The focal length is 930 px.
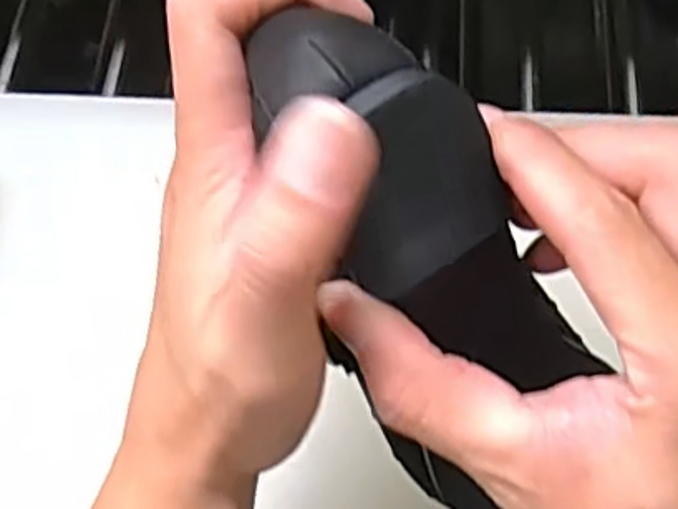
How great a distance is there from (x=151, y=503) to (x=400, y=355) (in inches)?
3.41

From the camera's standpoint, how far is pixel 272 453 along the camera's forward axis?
254mm

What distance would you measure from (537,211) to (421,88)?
4.3 cm

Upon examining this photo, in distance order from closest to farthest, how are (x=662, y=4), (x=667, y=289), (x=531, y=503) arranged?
(x=667, y=289), (x=531, y=503), (x=662, y=4)

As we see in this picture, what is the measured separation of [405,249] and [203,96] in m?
0.07

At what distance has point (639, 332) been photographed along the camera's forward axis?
21.3 cm

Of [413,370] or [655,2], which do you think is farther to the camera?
[655,2]

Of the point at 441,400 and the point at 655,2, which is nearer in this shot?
the point at 441,400

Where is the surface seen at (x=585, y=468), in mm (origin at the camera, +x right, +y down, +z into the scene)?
(61, 53, 229)

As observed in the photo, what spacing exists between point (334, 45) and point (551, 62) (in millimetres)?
623

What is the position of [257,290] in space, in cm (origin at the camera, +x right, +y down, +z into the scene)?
(-1.8, 0.8, 20.7)

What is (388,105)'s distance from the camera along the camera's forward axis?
0.712ft

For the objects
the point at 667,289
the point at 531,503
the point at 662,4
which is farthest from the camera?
the point at 662,4

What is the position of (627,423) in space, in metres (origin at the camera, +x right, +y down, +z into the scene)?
(0.070, 0.041, 0.223)

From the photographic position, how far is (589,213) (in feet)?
0.72

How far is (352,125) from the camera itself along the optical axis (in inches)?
7.93

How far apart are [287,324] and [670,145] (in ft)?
0.34

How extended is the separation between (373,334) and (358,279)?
16 mm

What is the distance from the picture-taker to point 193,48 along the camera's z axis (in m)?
0.24

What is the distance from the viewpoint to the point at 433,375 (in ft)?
0.78

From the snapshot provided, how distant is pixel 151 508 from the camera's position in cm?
26.9

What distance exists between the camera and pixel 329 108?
0.20 meters

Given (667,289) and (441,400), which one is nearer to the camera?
(667,289)
